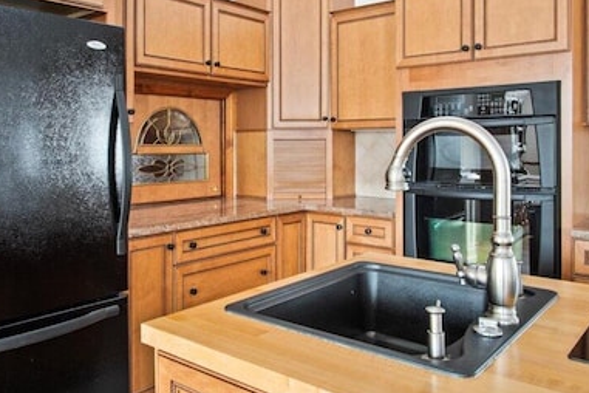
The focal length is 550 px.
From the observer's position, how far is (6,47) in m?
1.61

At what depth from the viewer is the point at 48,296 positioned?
5.83 feet

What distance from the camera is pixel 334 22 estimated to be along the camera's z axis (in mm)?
3466

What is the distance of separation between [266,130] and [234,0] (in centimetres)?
86

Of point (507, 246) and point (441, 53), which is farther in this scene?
point (441, 53)

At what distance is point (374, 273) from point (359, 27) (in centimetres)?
222

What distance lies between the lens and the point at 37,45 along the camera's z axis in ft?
5.52

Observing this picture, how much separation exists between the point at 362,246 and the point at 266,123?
0.97m

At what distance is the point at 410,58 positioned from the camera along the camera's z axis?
3.01 meters

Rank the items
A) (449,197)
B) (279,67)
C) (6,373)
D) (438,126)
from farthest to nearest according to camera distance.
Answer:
(279,67), (449,197), (6,373), (438,126)

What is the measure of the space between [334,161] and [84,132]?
207cm

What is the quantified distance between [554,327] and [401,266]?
0.47 metres

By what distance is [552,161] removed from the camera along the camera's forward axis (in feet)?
8.59

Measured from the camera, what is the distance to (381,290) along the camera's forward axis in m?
1.55

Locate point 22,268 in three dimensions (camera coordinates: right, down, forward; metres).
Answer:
(-0.85, 0.22, 1.69)

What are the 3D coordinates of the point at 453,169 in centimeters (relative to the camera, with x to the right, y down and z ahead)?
(81, -15, 290)

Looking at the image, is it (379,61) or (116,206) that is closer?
(116,206)

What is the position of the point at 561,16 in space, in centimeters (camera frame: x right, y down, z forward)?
(122, -83, 256)

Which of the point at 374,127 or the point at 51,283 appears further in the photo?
the point at 374,127

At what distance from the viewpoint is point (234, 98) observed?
142 inches

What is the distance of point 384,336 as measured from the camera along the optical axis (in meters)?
1.51

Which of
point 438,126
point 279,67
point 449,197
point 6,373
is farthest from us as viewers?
point 279,67

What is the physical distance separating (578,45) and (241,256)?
1926 millimetres
